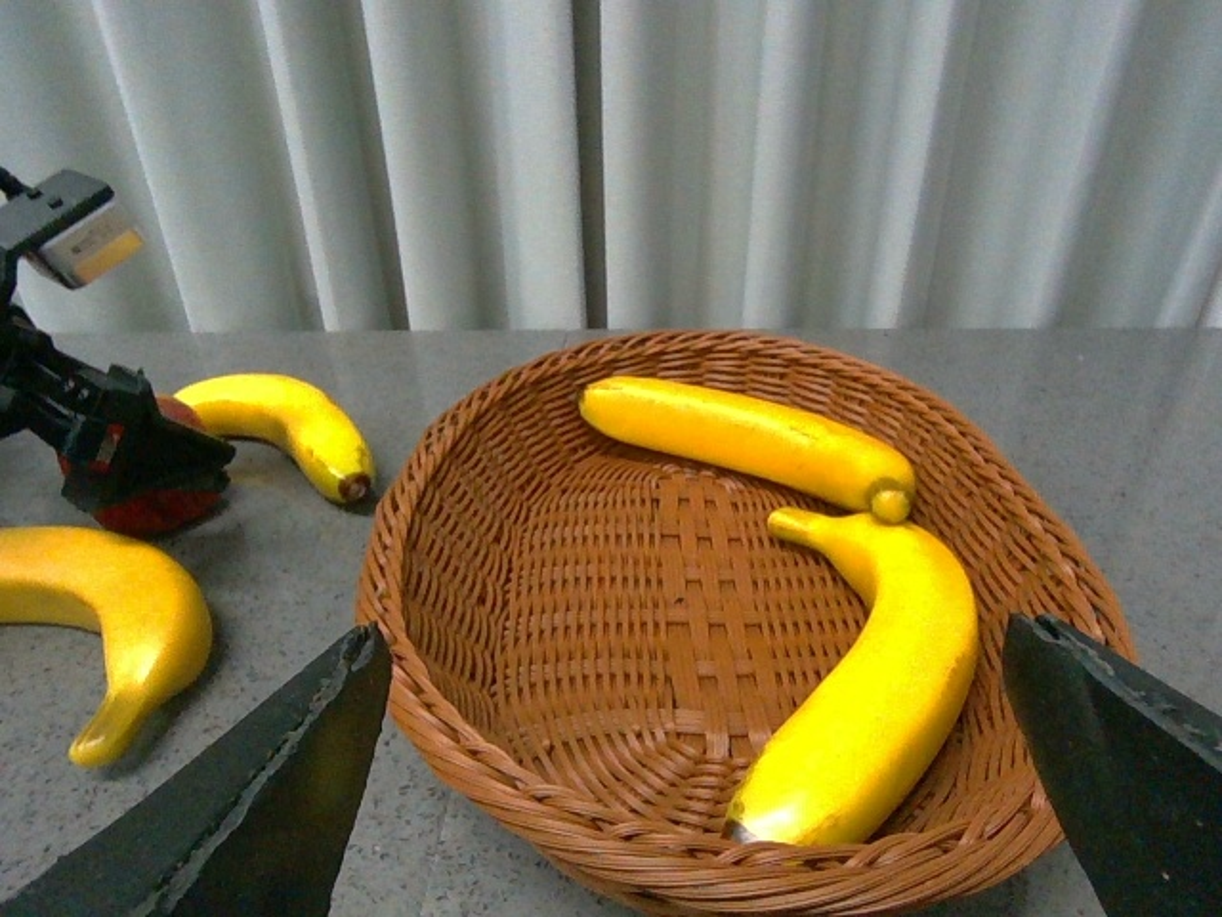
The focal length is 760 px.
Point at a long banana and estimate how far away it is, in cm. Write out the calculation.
Location: (795, 447)
Edges: (587, 387), (916, 487)
Apparent size = sqrt((916 - 587)^2 + (487 - 387)^2) = 344 px
True size ≈ 17.5 cm
Distance from the camera = focal length * true size / apparent size = 760 * 17.5 / 344 = 38.7 cm
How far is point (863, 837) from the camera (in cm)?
20.8
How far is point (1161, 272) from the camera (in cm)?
64.4
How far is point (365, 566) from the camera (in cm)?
26.7
